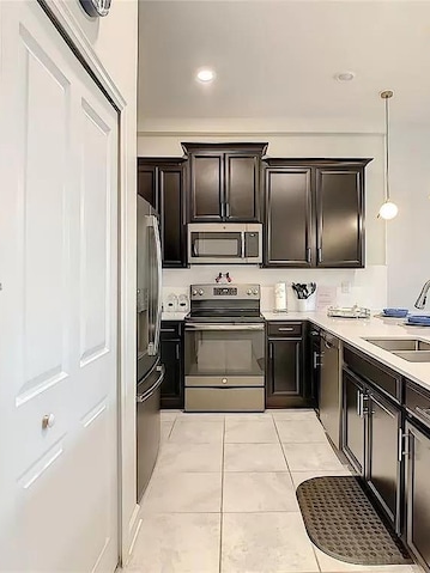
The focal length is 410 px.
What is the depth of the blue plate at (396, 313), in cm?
379.5
